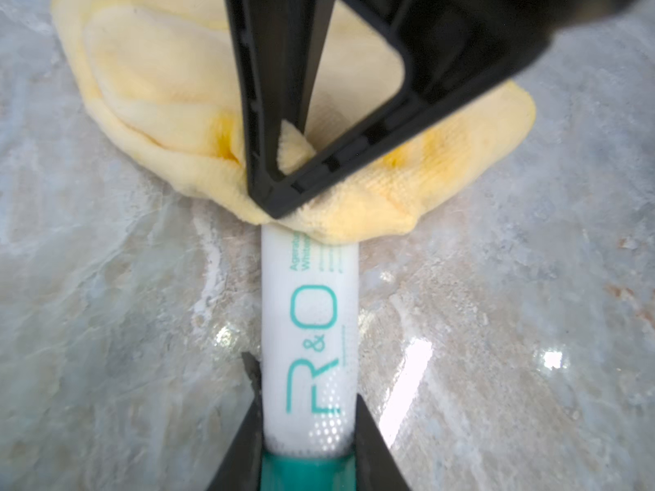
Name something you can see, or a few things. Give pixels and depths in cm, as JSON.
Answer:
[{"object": "toothpaste tube", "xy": [309, 340], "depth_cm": 8.1}, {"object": "yellow cloth", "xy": [159, 97], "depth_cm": 10.3}, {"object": "marble counter", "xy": [48, 297], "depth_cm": 9.5}]

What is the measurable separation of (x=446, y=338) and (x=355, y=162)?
8.8cm

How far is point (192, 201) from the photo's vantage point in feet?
0.383

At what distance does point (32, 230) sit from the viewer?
0.101m

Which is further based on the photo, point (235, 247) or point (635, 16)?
point (635, 16)

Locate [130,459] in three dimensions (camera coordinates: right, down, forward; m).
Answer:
(-0.065, 0.066, 0.086)

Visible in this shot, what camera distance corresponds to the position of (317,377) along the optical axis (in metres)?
0.078

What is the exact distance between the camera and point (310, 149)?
8.9 cm

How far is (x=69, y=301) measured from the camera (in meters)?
0.096

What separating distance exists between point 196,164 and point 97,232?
0.052m

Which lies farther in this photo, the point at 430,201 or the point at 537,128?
the point at 537,128

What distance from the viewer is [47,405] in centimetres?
8.5

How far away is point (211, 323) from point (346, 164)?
0.076 m

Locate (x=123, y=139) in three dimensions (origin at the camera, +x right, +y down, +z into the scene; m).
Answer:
(-0.080, -0.039, 0.103)

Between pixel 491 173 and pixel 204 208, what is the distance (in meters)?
0.150

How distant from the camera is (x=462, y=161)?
10.5 centimetres

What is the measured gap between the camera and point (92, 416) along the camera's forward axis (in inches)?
3.43

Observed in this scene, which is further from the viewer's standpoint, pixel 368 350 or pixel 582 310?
pixel 582 310
